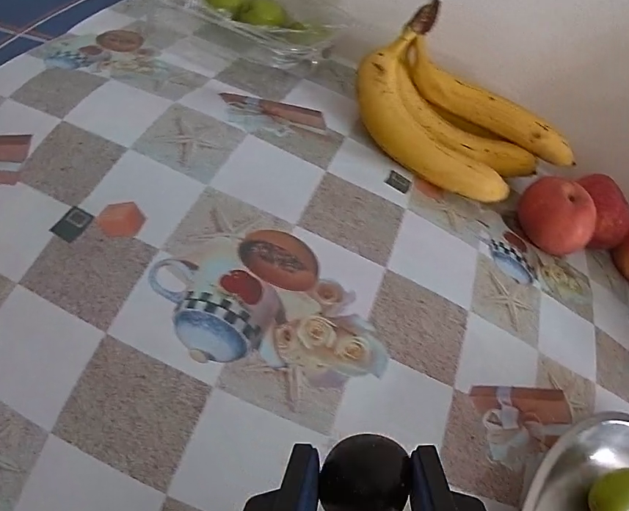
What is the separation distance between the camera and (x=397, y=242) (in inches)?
12.24

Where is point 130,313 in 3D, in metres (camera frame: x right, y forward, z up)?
(-0.100, 0.229, -0.028)

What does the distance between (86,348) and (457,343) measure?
0.224 meters

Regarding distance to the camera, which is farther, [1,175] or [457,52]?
[457,52]

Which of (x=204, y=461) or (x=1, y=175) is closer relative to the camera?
(x=204, y=461)

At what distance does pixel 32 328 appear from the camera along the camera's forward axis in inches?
8.10

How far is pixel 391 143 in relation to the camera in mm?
357

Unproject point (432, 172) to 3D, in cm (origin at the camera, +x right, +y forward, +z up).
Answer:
(9.4, 35.4, 6.9)

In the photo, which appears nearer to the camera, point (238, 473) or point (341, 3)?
point (238, 473)

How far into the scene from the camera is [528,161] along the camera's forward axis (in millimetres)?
380

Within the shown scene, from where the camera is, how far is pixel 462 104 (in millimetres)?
372

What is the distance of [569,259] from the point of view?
38.2 centimetres

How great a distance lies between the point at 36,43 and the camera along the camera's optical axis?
1.139 ft

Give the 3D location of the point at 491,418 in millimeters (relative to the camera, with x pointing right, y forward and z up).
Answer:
(111, 253, -100)

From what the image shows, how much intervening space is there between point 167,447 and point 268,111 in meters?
0.269

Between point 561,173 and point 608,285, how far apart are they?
14.1 centimetres

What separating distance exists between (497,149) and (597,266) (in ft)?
0.532

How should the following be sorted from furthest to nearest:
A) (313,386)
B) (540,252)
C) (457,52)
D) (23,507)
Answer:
(457,52), (540,252), (313,386), (23,507)

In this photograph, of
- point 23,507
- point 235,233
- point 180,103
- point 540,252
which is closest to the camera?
point 23,507

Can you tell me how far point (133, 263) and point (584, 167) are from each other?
0.461 metres

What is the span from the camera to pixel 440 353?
0.270 m

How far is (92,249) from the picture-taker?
0.799ft

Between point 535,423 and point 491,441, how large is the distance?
43mm
